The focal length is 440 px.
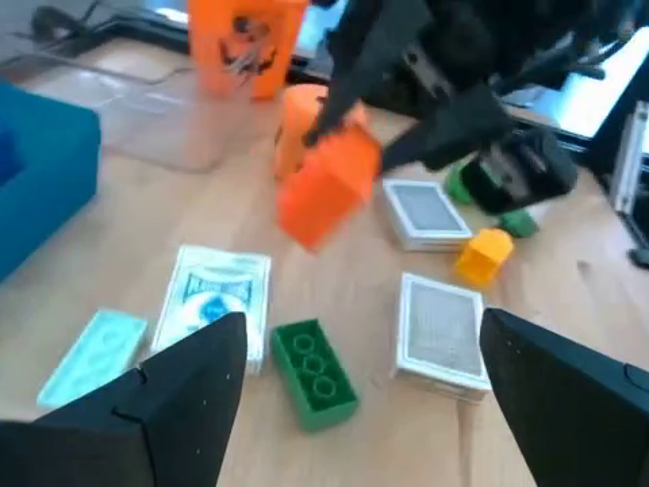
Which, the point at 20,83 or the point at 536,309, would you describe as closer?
the point at 536,309

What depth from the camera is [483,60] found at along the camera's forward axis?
8.19 inches

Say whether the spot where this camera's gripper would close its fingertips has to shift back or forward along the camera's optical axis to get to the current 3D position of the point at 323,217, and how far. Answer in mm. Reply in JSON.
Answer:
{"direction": "forward", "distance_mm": 48}

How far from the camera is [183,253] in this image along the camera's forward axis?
314mm

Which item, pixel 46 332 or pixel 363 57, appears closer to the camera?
pixel 363 57

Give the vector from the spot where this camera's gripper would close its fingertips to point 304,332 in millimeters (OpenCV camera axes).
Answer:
(-22, 38, 176)

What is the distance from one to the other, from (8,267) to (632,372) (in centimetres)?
33.8

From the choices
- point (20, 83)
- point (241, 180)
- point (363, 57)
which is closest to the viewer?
point (363, 57)

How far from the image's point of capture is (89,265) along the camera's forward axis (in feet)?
1.02

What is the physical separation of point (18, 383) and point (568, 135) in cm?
71.7

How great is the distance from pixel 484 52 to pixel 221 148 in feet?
1.05

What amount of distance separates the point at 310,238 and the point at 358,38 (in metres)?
0.11

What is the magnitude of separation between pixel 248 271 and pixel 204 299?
40 mm

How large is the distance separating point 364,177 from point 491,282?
0.901 feet

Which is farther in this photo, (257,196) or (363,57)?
(257,196)

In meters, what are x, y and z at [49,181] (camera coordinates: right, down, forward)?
(-0.188, -0.042, 0.296)

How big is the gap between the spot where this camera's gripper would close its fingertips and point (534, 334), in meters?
0.04

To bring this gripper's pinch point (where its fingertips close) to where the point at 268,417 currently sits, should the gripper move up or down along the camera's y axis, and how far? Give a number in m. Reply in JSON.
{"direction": "down", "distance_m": 0.082}

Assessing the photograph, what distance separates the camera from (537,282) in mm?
409

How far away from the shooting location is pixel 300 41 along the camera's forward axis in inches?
28.04

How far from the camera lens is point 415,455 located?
256 mm

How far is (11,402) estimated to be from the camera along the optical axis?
0.751 feet

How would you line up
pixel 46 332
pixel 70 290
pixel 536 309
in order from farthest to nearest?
pixel 536 309
pixel 70 290
pixel 46 332

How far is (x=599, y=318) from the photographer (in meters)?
0.39

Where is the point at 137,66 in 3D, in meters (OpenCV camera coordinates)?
(-0.246, -0.232, 0.572)

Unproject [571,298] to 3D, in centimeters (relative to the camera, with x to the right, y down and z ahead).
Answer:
(22.6, 5.0, 40.0)

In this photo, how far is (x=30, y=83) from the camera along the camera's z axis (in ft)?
1.59
